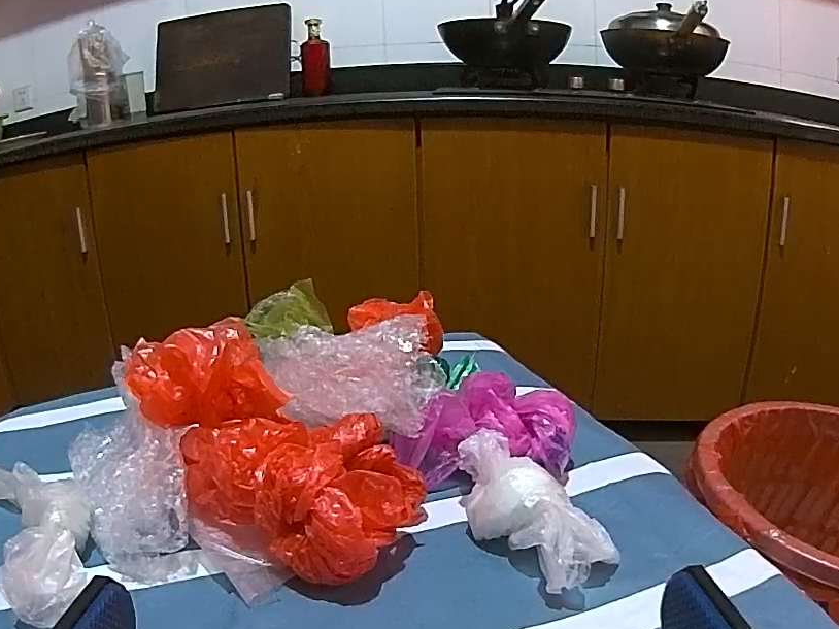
**Looking at the gripper camera image, is the red plastic bag seen at (x=203, y=374) narrower than 3 cm? True or false?**
False.

**Left or right: in which direction does the red plastic bag seen at (x=203, y=374) need to move to be horizontally centred, with the camera kept still?**
right

